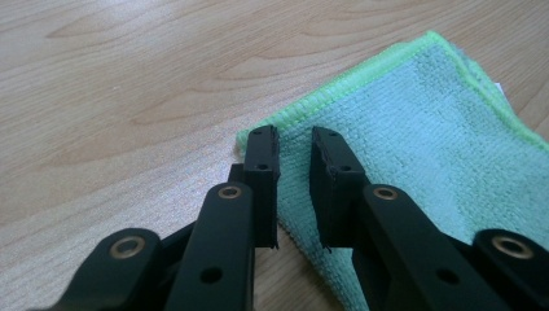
### Please report the distance between the lens and the cloth near column 416, row 130. Report lengths in cm. Reply in plain English.
From the lens, the cloth near column 416, row 130 is about 11.9cm away.

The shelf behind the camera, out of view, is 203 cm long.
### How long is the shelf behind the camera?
203 cm

### Estimate the camera's range to the surface at column 224, row 135. Report lengths in cm. Reply in plain English.
From the viewpoint of this photo, the surface at column 224, row 135 is 11.6cm away.

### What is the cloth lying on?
a wooden-looking surface

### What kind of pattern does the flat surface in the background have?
wood grain

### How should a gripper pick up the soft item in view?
Pinch a corner or edge gently between the fingers and lift it slowly.

